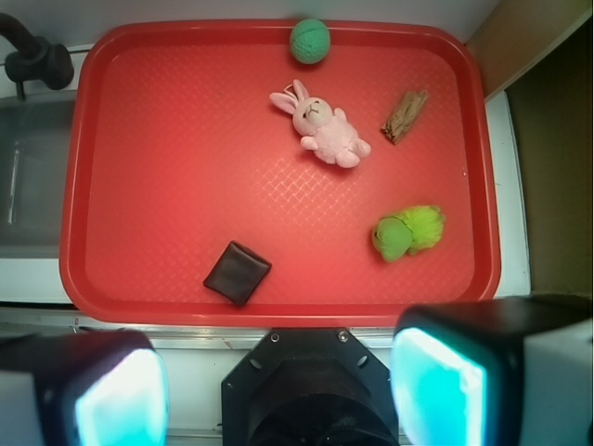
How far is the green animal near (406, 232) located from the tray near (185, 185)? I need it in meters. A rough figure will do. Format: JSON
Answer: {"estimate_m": 0.21}
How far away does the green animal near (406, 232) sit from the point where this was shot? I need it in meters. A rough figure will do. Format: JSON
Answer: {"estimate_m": 0.27}
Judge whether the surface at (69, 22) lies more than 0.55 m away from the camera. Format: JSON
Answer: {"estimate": false}
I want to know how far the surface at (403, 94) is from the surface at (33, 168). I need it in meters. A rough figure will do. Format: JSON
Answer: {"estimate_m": 0.40}
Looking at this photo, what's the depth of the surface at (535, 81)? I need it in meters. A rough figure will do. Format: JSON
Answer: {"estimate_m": 0.29}
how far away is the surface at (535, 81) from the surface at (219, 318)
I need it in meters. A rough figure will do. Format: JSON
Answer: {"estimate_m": 0.40}
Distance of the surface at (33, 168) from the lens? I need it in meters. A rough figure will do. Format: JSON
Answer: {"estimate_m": 0.30}
